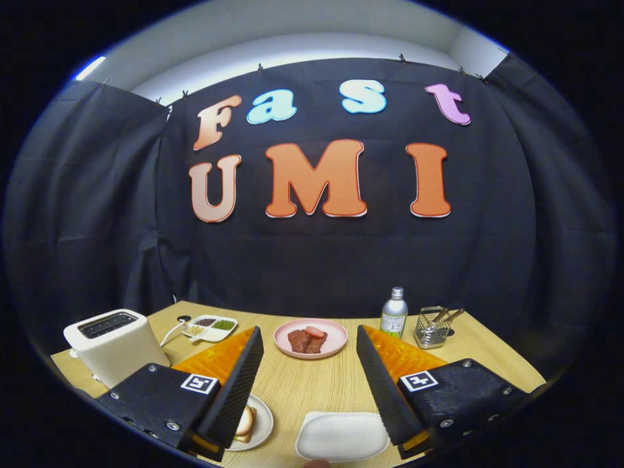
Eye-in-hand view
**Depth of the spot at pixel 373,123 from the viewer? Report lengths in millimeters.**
654 millimetres

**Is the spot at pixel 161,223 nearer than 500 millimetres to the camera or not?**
no

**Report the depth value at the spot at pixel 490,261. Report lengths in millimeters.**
580 millimetres

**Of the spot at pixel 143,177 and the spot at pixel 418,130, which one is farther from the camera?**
the spot at pixel 143,177

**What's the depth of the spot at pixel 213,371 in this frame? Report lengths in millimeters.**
76 millimetres

